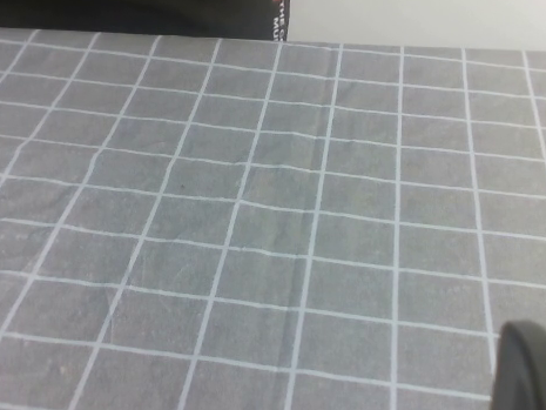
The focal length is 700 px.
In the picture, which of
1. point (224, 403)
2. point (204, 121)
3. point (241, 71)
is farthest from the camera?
point (241, 71)

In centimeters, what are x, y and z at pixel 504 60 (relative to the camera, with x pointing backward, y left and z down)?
(-64.3, -20.7, -12.9)

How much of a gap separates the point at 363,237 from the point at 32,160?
0.23m

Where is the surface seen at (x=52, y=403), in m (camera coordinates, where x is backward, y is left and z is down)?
(-0.328, 0.103, 0.093)

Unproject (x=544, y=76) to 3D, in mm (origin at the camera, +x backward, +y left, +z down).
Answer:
(-628, -238, -112)

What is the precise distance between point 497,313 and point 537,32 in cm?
39.9

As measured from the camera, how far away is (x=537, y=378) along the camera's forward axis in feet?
0.31

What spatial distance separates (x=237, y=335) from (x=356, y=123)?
0.24m

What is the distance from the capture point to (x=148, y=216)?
1.458 feet

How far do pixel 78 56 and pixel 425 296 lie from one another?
0.36m

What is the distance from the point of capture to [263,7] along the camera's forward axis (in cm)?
64.0

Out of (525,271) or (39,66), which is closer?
(525,271)

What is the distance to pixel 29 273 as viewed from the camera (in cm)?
39.3

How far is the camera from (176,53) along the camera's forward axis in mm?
624

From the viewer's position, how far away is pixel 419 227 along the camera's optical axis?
0.46m

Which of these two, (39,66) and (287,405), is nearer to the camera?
(287,405)

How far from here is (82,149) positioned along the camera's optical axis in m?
0.49

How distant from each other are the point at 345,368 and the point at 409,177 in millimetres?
185

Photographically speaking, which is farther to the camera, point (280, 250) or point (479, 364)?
point (280, 250)

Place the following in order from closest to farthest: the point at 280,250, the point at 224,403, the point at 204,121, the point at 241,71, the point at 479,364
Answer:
the point at 224,403 → the point at 479,364 → the point at 280,250 → the point at 204,121 → the point at 241,71

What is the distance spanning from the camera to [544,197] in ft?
1.63

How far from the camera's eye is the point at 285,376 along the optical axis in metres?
0.35

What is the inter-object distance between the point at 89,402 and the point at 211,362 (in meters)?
0.06
